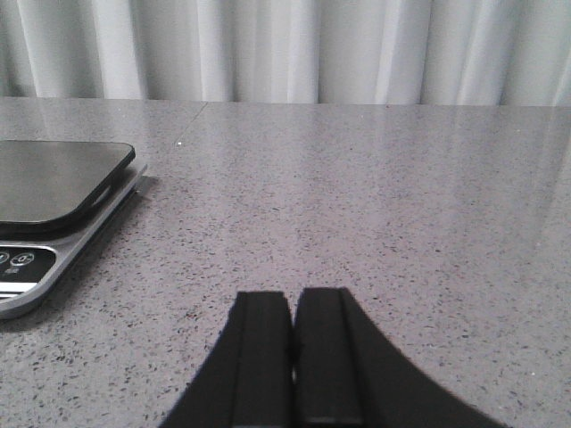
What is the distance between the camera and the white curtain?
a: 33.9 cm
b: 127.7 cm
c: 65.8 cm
c
